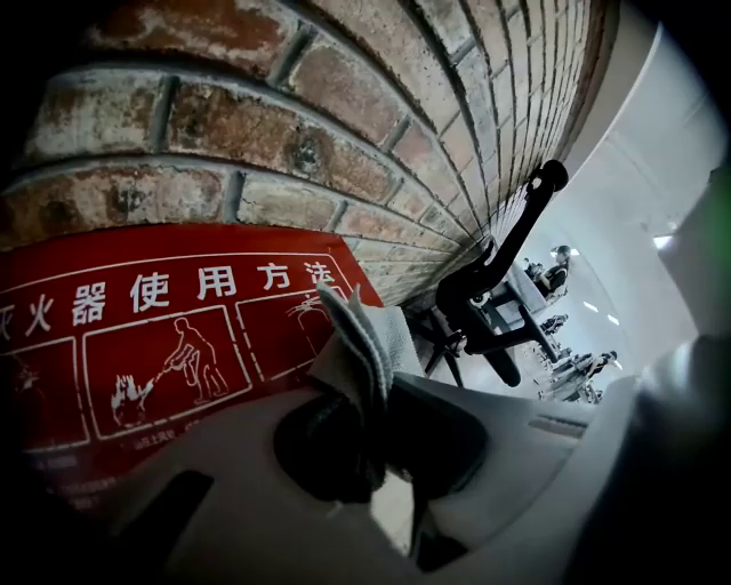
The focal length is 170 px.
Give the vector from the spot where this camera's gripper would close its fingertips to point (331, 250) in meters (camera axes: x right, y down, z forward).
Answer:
(-0.047, -0.093, 0.062)

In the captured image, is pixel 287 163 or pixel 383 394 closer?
pixel 383 394

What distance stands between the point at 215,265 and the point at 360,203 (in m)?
0.175

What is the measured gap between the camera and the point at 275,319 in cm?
9.5

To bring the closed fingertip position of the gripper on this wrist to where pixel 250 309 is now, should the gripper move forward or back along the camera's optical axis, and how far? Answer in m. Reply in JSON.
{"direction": "back", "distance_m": 0.022}

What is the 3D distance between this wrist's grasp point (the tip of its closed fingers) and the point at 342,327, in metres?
0.048

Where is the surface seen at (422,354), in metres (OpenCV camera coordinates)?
(0.341, 0.429, 1.056)

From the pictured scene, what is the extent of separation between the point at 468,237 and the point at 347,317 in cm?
82.9

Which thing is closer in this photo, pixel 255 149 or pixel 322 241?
pixel 255 149

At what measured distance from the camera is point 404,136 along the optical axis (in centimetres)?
15.1

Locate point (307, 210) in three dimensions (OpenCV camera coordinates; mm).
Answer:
(-67, -85, 171)

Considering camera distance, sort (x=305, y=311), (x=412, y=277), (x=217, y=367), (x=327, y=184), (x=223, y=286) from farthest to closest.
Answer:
1. (x=412, y=277)
2. (x=327, y=184)
3. (x=305, y=311)
4. (x=223, y=286)
5. (x=217, y=367)

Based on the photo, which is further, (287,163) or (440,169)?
(440,169)

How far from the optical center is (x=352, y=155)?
14.4 centimetres

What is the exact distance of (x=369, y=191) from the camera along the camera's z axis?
0.196 meters

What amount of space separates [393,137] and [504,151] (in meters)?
0.341

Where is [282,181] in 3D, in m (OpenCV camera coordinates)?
(-0.076, -0.095, 0.127)

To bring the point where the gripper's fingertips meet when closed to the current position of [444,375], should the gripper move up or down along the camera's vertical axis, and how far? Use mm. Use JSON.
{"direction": "down", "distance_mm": 492}

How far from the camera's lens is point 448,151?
0.200 metres

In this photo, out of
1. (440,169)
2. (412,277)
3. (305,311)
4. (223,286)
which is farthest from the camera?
(412,277)

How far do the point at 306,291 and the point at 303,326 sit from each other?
28mm

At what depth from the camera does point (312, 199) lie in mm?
162

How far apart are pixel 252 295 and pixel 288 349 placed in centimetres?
3.9

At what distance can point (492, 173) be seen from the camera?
1.071 ft

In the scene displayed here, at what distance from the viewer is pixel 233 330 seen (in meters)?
0.075

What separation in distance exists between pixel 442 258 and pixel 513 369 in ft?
1.902

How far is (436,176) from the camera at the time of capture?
239 mm
